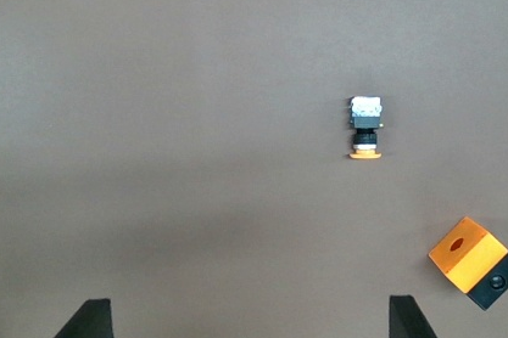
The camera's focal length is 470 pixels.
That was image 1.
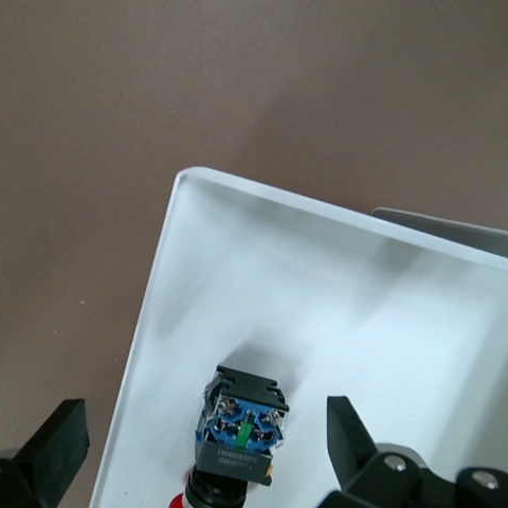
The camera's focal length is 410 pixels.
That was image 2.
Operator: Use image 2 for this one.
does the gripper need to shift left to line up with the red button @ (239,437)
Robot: no
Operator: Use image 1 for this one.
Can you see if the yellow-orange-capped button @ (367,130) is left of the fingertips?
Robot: no
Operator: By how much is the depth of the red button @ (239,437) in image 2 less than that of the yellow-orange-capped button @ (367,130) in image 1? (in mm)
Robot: 413 millimeters
